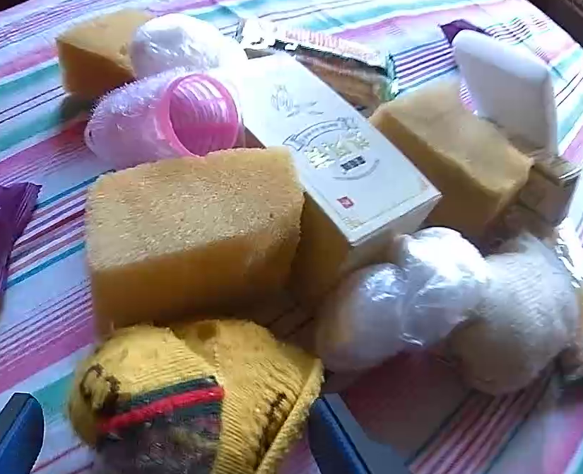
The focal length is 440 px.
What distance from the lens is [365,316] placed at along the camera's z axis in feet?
0.446

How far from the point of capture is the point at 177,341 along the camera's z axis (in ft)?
0.363

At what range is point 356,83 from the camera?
0.251 meters

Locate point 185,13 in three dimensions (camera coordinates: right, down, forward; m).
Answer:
(-0.067, -0.164, 0.281)

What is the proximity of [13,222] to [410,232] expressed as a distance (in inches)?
6.18

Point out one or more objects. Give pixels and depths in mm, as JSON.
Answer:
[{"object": "pink hair roller", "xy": [186, 118], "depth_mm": 140}, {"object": "yellow rolled sock", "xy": [186, 423], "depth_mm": 94}, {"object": "yellow sponge", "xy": [193, 231], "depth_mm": 118}, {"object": "white box", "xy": [341, 146], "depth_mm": 159}]

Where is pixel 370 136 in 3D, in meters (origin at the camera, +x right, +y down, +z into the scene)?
(0.032, -0.039, 0.168)

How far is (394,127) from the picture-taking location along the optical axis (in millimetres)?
200

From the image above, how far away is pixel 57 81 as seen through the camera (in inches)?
8.54

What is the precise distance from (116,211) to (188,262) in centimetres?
2.5

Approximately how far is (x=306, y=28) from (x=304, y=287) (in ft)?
0.737

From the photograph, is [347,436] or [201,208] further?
[201,208]

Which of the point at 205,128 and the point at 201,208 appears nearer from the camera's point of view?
the point at 201,208

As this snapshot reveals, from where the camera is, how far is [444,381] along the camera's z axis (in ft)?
0.560

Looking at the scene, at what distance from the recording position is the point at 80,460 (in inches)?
4.67

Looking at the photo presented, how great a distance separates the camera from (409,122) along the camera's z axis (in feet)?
0.643

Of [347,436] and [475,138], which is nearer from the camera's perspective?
[347,436]

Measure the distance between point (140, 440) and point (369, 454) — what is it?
0.175ft
